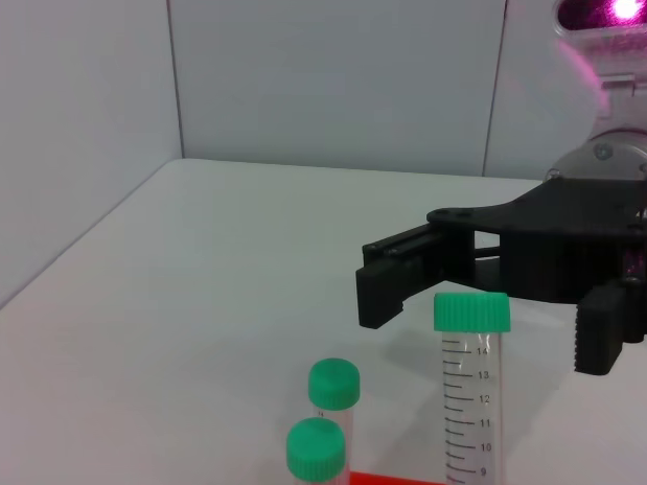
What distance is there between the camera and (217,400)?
409 millimetres

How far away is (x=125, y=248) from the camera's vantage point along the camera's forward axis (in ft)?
1.91

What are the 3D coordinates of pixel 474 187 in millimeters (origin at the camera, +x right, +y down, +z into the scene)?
(173, -63, 736)

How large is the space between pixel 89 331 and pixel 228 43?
1.317ft

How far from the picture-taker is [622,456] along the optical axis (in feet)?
1.24

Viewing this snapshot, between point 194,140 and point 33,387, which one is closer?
point 33,387

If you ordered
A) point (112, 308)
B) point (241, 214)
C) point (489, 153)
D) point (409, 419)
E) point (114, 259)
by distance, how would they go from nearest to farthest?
point (409, 419) → point (112, 308) → point (114, 259) → point (241, 214) → point (489, 153)

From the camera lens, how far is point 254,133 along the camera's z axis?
0.79m

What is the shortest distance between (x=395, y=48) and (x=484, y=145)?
0.16 metres

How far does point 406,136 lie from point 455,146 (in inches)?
2.39

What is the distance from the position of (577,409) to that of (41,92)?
45.8cm

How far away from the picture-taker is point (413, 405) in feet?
1.35

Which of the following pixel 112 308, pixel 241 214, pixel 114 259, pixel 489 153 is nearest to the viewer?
pixel 112 308

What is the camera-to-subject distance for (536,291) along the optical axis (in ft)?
0.77

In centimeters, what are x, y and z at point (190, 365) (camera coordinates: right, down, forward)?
(-9.1, 8.5, 43.9)

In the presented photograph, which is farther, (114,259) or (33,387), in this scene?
(114,259)

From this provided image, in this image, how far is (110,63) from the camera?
0.61m

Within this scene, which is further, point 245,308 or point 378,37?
point 378,37

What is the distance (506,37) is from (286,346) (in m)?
0.45

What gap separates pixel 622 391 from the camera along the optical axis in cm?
42.9

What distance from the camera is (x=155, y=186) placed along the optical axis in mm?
712

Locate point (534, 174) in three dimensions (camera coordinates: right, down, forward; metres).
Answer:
(0.257, -0.083, 0.781)

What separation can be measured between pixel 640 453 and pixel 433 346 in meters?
0.14
